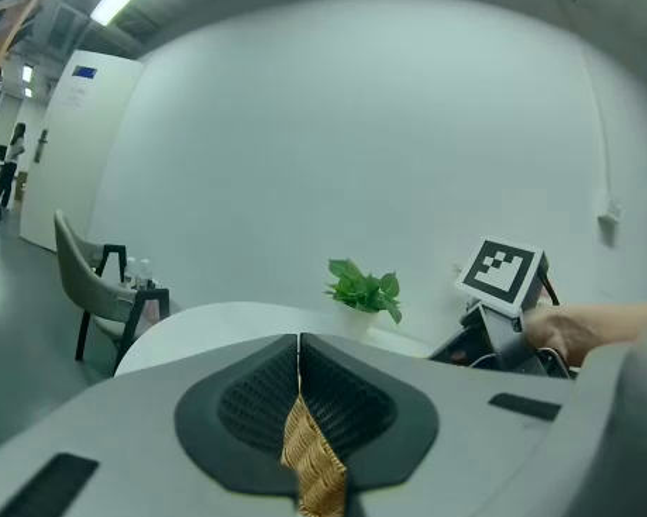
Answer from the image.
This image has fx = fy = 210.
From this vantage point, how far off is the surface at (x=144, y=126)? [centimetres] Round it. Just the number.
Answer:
104
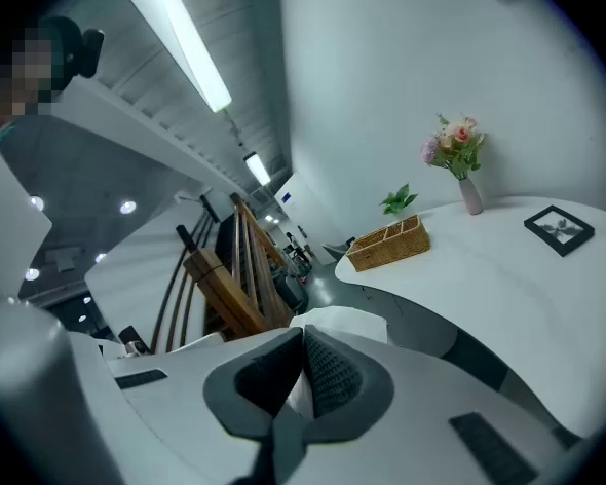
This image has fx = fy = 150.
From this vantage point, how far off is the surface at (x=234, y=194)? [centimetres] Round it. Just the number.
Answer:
298
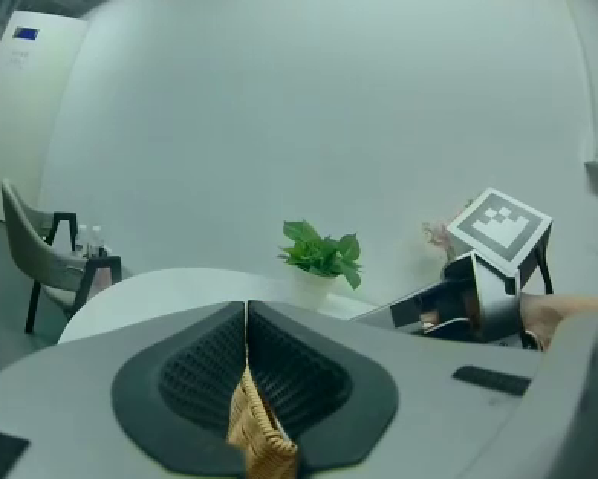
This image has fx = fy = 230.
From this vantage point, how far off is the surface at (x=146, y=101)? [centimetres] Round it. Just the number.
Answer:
82
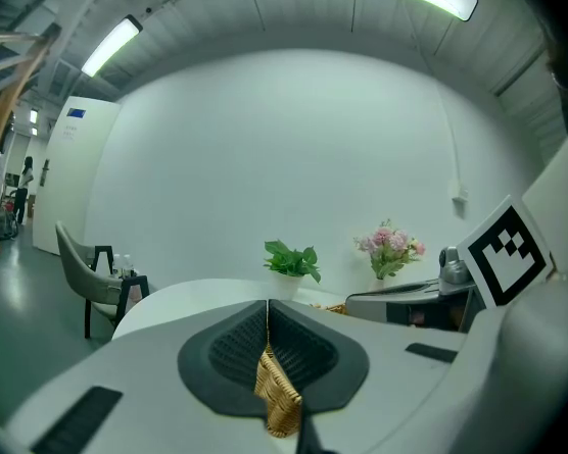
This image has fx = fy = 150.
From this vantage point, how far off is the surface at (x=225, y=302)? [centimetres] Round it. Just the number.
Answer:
36
